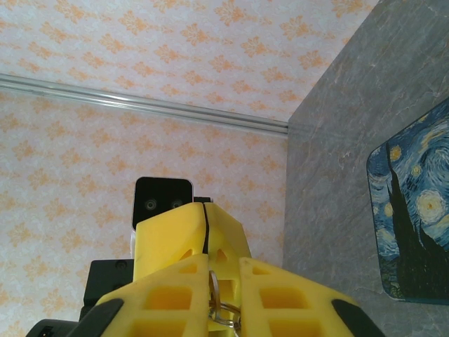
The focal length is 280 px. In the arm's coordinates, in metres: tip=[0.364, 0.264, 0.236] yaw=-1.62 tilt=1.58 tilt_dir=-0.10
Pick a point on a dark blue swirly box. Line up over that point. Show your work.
Dark blue swirly box: pixel (413, 217)
Where the gripper would land: right of the picture
Gap right in the picture: about -0.018 m
Gap up in the picture: about 0.096 m
Picture right, in the arm's axes = (cos(yaw), sin(yaw)) = (cos(-1.62), sin(-1.62)) = (-0.049, -0.999)
Picture up, in the arm's axes = (-sin(yaw), cos(yaw)) = (0.999, -0.049)
Move = gap right * picture right + gap up * picture up = -0.018 * (-0.049, -0.999) + 0.096 * (0.999, -0.049) = (0.097, 0.013) m
Goal = tip + move = (0.364, 0.264) + (0.097, 0.013) = (0.461, 0.277) m
Distance to move = sqrt(0.097^2 + 0.013^2) = 0.098 m
Lined up before the move (within 0.02 m)? 0.098 >= 0.02, so no
